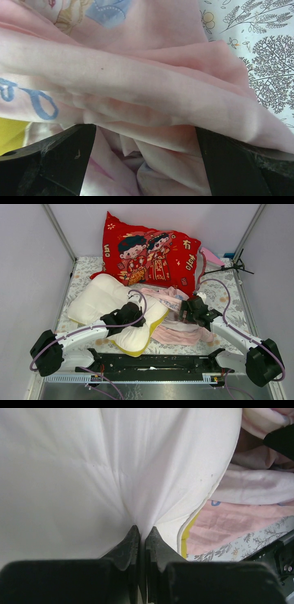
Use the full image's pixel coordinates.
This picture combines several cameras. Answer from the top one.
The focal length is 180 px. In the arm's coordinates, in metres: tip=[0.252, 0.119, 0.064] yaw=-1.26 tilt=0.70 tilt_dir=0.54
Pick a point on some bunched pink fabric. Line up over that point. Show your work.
Bunched pink fabric: at (143, 94)
Going straight down, the gripper lands at: (145, 121)
Offset right in the image: about 0.007 m
Offset up in the image: about 0.030 m
Image right, in the arm's axes = (cos(yaw), sin(yaw)) = (cos(-1.26), sin(-1.26)) = (0.306, -0.952)
Image up, in the arm's axes = (-sin(yaw), cos(yaw)) = (0.952, 0.306)
Move = offset right * image right + offset up * image up = 0.007 * (0.306, -0.952) + 0.030 * (0.952, 0.306) = (0.031, 0.003) m
Target = tip + move = (0.252, 0.119) + (0.031, 0.003) = (0.283, 0.122) m
Distance to move = sqrt(0.031^2 + 0.003^2) = 0.031 m
Already lined up (within 0.02 m)? 0.031 >= 0.02, so no
